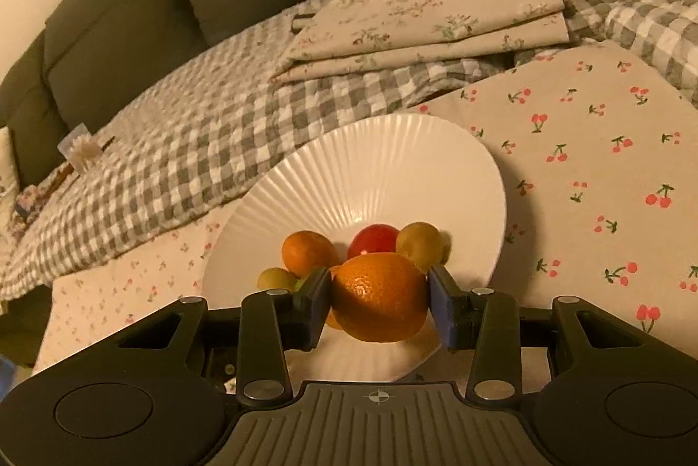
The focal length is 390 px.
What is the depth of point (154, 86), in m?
0.80
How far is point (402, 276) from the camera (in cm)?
12.6
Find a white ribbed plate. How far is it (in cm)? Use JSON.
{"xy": [398, 170], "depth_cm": 27.8}
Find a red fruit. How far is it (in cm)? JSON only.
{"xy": [378, 238], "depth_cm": 22.5}
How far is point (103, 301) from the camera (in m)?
0.39
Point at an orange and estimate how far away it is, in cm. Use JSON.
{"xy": [380, 295], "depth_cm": 12.2}
